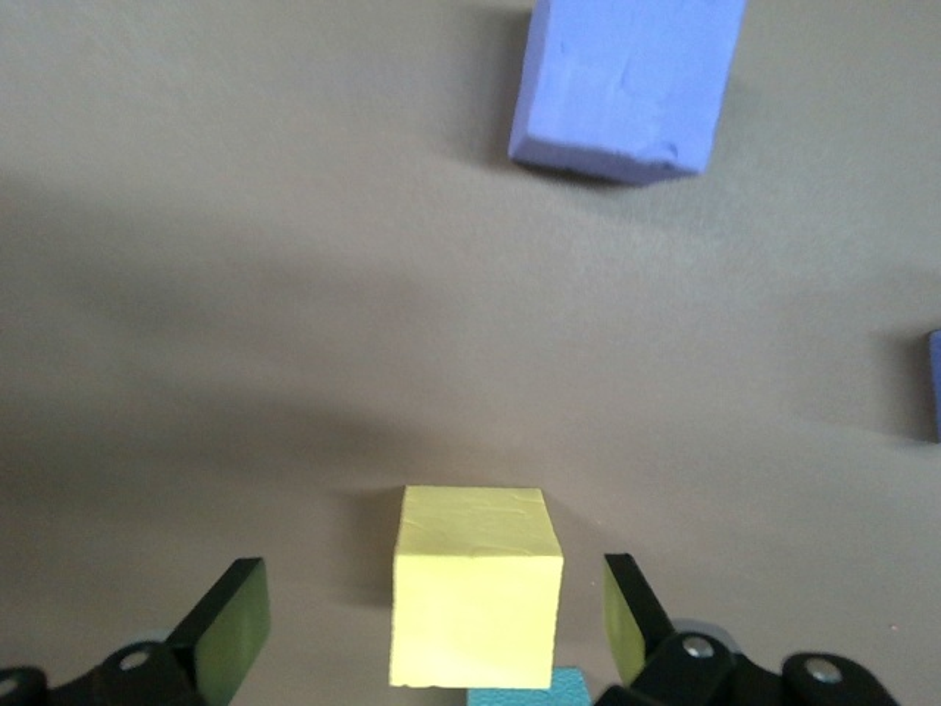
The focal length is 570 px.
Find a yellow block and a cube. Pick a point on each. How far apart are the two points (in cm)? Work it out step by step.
Yellow block: pixel (478, 552), depth ~ 21.5 cm
Cube: pixel (625, 77), depth ~ 18.0 cm
Difference in the image plane ~ 17.0 cm
Depth difference = 21.5 - 18.0 = 3.5 cm
Distance = sqrt(difference in the image plane**2 + depth difference**2) = sqrt(17.0**2 + 3.5**2) = 17.4 cm
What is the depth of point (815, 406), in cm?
26.7
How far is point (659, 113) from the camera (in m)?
0.184
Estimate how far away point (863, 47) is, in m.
0.234
